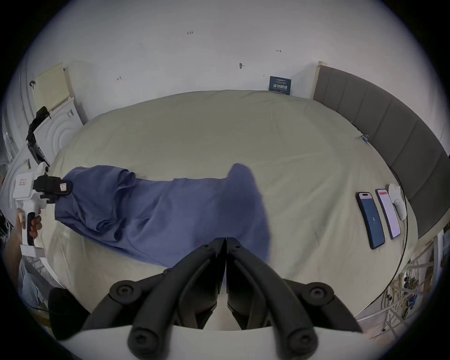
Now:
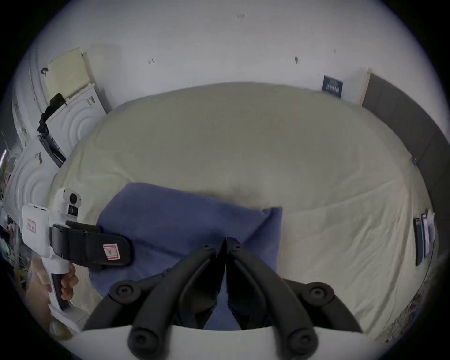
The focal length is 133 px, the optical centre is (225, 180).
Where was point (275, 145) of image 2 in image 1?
[174, 139]
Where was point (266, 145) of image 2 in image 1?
[167, 140]
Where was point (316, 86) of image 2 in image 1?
[263, 87]
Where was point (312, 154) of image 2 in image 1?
[200, 141]
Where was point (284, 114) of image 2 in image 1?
[200, 115]
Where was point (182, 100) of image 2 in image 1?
[137, 113]
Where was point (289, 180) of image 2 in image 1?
[170, 160]
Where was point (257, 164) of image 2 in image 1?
[155, 153]
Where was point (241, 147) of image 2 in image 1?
[151, 144]
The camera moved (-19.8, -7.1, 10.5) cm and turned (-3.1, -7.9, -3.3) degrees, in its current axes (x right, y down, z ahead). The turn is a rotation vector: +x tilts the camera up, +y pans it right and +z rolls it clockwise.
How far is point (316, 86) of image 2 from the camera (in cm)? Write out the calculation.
Same point in image 1: (263, 87)
Lens distortion: too large to triangulate
Estimated depth ≈ 62.3 cm
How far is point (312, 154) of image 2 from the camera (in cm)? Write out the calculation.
Same point in image 1: (200, 141)
Lens distortion: too large to triangulate
Estimated depth ≈ 24.3 cm
